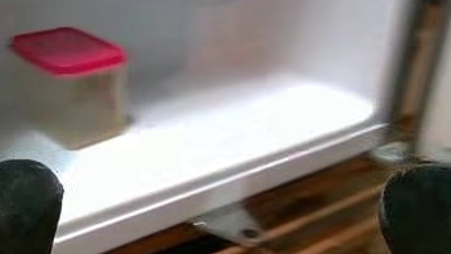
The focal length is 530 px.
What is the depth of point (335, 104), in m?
0.497
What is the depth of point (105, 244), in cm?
36.1
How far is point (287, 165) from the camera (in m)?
0.437
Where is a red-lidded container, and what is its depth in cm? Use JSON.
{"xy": [67, 84], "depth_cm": 39.4}
